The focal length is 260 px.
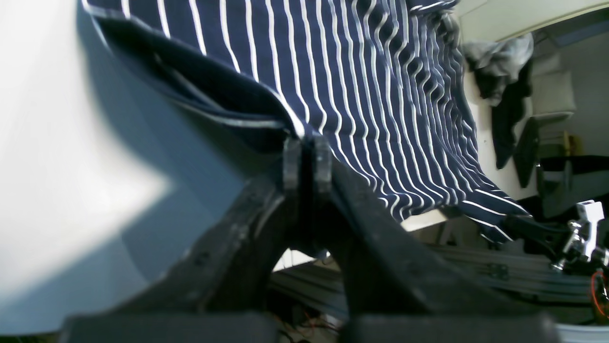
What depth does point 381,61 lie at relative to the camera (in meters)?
0.362

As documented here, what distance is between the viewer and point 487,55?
28.10 inches

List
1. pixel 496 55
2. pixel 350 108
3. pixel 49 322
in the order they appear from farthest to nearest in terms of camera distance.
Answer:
pixel 496 55 → pixel 350 108 → pixel 49 322

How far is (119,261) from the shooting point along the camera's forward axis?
160 millimetres

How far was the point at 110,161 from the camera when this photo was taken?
0.541ft

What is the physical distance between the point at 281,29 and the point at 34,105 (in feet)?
0.643

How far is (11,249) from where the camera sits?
0.134 m

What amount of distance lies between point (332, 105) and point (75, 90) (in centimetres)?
21.1

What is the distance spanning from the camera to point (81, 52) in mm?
163

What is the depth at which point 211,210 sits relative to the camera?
19.8 centimetres

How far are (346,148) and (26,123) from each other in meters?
0.247

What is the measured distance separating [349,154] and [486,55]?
2.269 ft

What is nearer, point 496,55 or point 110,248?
point 110,248

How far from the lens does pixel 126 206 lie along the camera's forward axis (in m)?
0.167

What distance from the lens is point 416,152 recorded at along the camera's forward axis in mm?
394

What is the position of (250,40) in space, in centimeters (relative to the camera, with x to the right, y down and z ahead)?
(-5.2, -11.8, 22.8)

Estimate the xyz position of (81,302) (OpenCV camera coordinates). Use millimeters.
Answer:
(-132, 74, 146)

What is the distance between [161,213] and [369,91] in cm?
27.0

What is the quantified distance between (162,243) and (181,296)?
0.145 m

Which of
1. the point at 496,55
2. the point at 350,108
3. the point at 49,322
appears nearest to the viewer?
the point at 49,322

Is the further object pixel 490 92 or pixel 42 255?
pixel 490 92

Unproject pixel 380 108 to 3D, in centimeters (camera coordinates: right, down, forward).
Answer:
(9.4, -8.7, 34.4)
